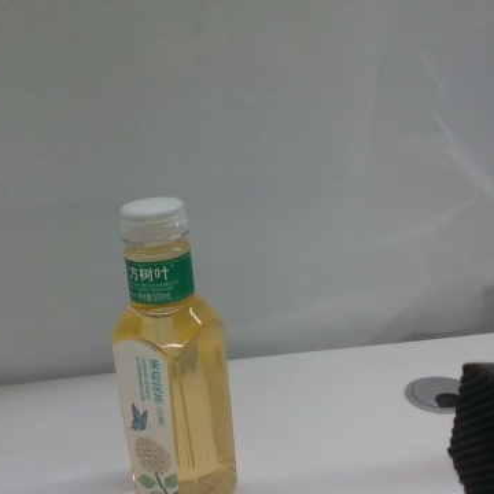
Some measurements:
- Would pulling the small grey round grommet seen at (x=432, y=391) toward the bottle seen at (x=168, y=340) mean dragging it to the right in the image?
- No
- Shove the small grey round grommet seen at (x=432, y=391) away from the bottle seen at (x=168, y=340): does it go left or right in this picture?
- Right
